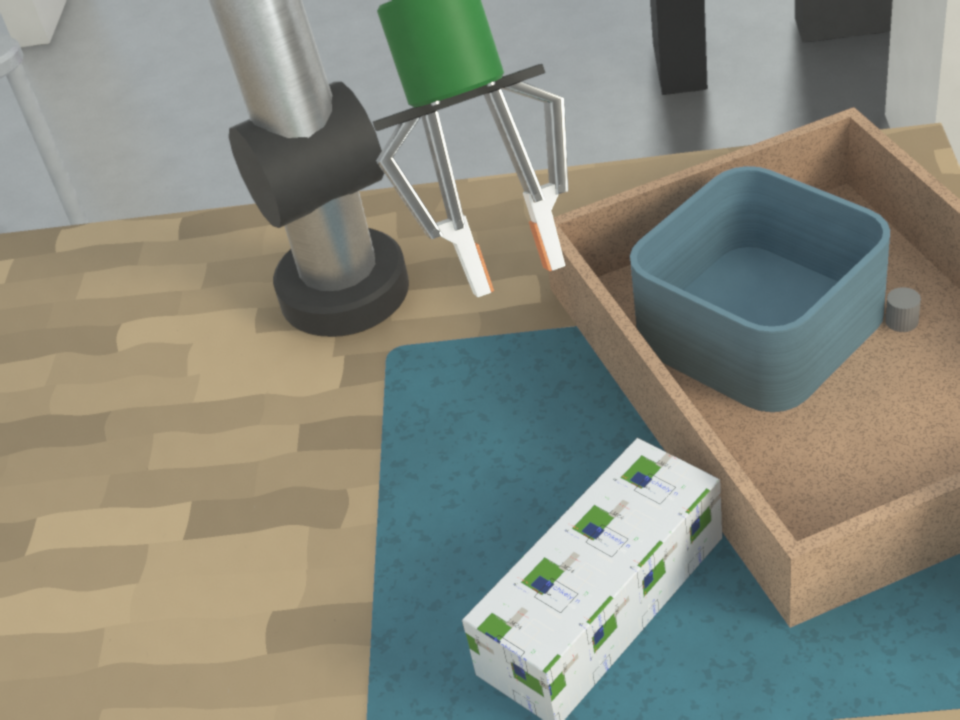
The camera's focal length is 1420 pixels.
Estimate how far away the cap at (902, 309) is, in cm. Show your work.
Physical size: about 3.6 cm
Edges: (900, 331), (905, 287)
Apparent size = sqrt((905 - 900)^2 + (331 - 287)^2) = 44 px
Distance from the camera = focal length * physical size / apparent size = 1420 * 3.6 / 44 = 116.2 cm
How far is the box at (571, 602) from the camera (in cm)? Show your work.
Physical size: about 20.3 cm
Edges: (497, 688), (691, 465)
Apparent size = sqrt((691 - 497)^2 + (688 - 465)^2) = 296 px
Distance from the camera = focal length * physical size / apparent size = 1420 * 20.3 / 296 = 97.4 cm
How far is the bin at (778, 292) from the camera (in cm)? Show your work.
Physical size: about 19.1 cm
Edges: (652, 229), (867, 337)
Apparent size = sqrt((867 - 652)^2 + (337 - 229)^2) = 241 px
Distance from the camera = focal length * physical size / apparent size = 1420 * 19.1 / 241 = 112.5 cm
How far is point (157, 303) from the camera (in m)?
1.30
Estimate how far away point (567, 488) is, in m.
1.07
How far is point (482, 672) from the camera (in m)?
0.96
